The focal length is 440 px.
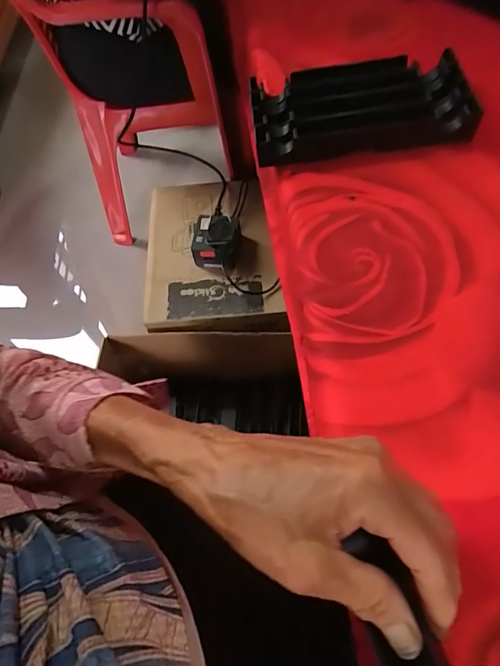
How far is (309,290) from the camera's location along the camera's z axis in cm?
35.3

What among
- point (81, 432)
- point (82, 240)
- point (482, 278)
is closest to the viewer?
point (81, 432)

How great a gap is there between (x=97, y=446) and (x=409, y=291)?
0.813 feet

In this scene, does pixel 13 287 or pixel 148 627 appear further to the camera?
pixel 13 287

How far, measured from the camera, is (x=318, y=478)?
18.9cm

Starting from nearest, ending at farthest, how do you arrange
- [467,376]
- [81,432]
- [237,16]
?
[81,432] < [467,376] < [237,16]

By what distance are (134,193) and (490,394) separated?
3.960 feet

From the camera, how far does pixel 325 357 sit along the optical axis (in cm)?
32.4

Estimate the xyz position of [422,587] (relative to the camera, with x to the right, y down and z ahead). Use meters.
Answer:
(0.073, 0.108, 0.187)

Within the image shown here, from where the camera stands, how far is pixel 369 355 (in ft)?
1.052

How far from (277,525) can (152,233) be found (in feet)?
2.505

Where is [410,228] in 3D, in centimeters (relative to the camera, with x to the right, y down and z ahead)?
(13.6, -8.8, 37.6)

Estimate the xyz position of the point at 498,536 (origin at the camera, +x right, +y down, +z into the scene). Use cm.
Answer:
(14.0, 11.5, 24.9)

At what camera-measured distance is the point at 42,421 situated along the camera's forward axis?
281 mm

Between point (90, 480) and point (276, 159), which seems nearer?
point (90, 480)

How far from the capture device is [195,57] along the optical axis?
78.0 centimetres

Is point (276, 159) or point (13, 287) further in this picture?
point (13, 287)

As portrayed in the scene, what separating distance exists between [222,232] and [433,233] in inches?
17.44

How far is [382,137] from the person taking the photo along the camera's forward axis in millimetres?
426

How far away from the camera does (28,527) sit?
24.2 cm

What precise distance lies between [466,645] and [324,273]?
0.823 ft

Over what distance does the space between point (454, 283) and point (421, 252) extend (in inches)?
1.48

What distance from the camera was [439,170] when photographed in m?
0.404
